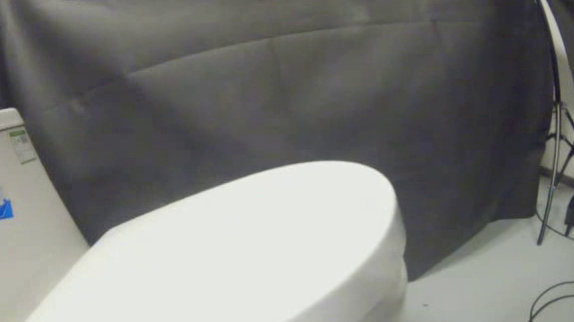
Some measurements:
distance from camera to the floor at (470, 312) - 532 millimetres.
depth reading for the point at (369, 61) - 616 millimetres.
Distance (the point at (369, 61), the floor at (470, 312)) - 619 millimetres.
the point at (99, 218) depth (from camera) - 686 millimetres.
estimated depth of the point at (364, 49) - 611 millimetres.
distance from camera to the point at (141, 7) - 589 millimetres.
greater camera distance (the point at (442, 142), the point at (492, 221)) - The point at (492, 221).
